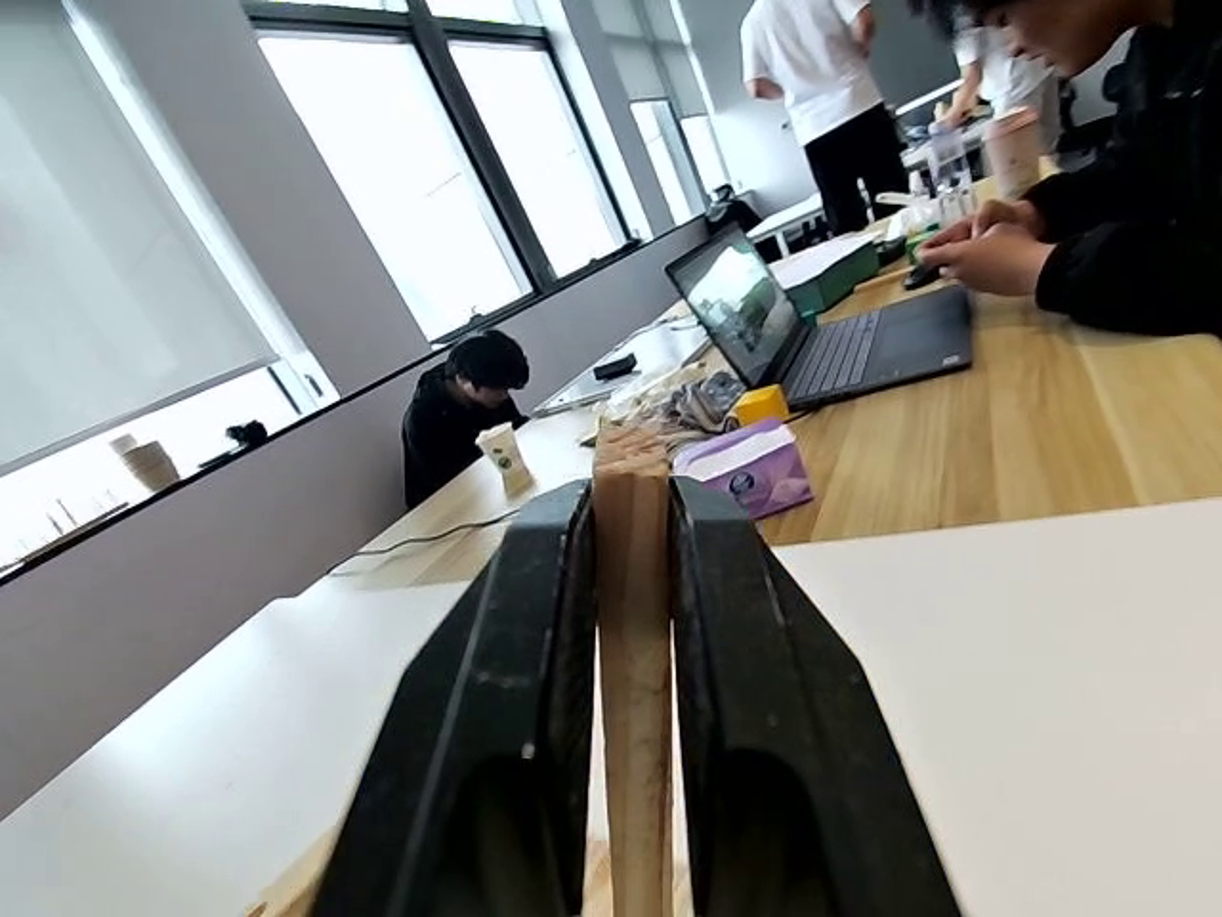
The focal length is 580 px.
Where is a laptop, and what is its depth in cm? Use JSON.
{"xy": [739, 291], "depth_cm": 86.1}
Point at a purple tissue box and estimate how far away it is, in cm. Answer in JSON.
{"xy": [753, 463], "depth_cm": 54.0}
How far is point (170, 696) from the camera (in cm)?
80.3
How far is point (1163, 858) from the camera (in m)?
0.201
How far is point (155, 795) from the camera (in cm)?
57.0
